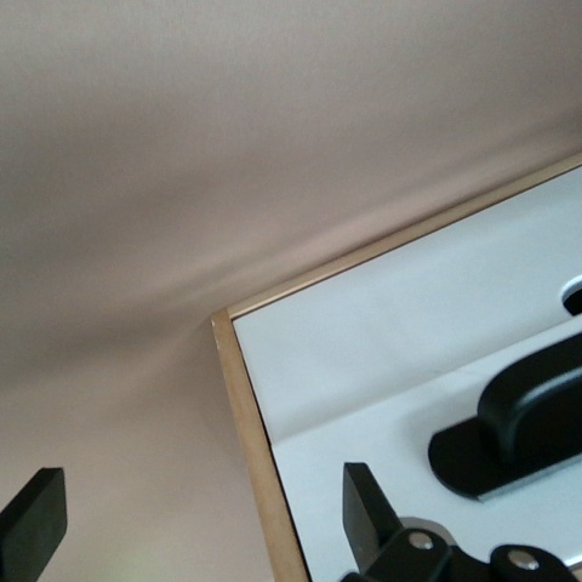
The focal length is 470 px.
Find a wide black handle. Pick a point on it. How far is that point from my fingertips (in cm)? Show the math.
Where the fingertips would meet: pixel (207, 473), depth ≈ 16.4 cm
Wide black handle: pixel (536, 418), depth ≈ 16.5 cm
Ahead = object depth - fingertip depth = 16.5 - 16.4 = 0.1 cm
Right of the fingertips ≈ 11.7 cm
Down from the fingertips ≈ -1.9 cm
Distance = √(ahead² + right² + down²) = √(0.1² + 11.7² + (-1.9)²) = 11.9 cm
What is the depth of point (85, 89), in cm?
21.4
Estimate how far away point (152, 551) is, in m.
0.411
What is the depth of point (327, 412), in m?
0.219
